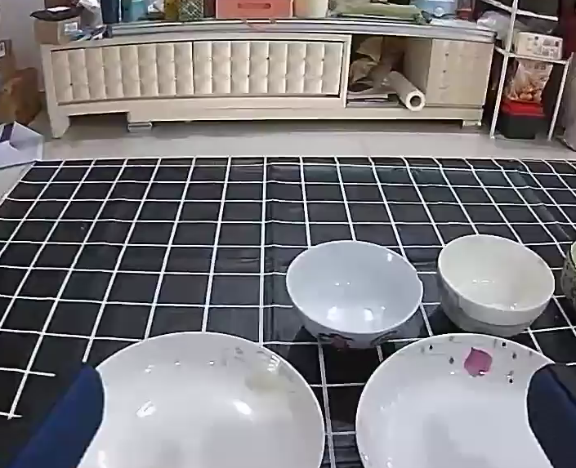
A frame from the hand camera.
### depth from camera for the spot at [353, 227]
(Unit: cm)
58.2 cm

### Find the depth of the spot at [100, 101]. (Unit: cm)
177.8 cm

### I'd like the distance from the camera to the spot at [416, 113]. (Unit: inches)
76.1 in

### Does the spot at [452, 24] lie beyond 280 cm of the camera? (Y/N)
N

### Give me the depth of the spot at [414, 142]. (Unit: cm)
185.2 cm

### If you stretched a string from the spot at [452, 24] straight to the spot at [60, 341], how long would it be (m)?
1.870 m

